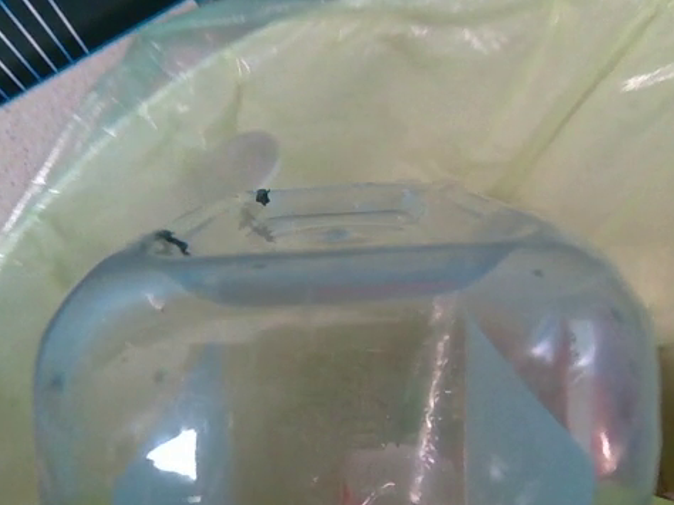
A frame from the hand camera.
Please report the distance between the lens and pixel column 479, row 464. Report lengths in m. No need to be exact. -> About 0.05 meters.
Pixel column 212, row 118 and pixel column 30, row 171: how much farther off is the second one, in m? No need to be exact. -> About 0.37 meters.
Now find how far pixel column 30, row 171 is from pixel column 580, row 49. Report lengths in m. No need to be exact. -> About 0.51 meters.
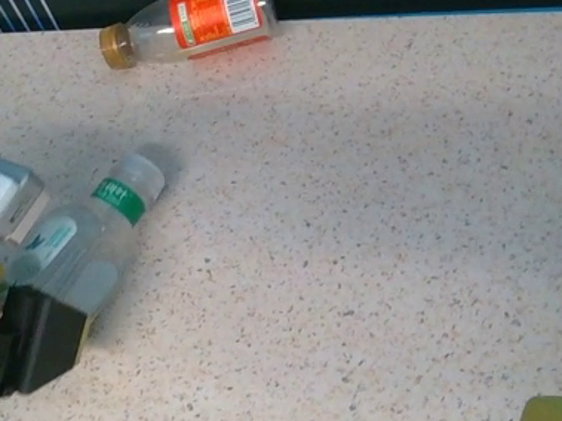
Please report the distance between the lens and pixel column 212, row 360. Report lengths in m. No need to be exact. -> About 0.39 meters.
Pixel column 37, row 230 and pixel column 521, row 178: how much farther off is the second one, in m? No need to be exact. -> About 0.06 meters.
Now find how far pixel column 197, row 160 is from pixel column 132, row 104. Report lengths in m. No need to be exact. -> About 0.10 meters.
